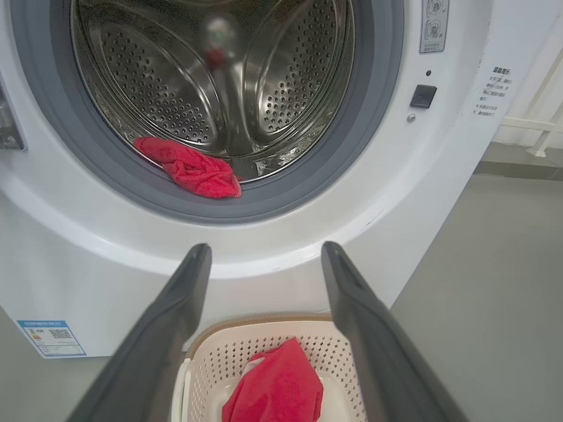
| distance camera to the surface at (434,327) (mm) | 645 |
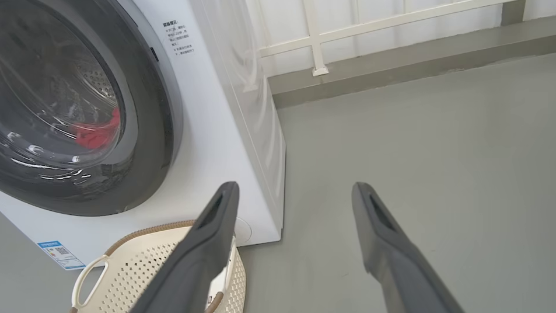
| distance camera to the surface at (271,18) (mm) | 1332 |
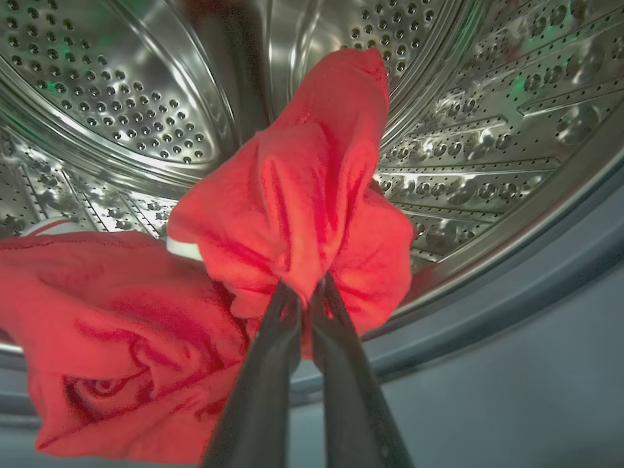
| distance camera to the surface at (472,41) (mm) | 330 |
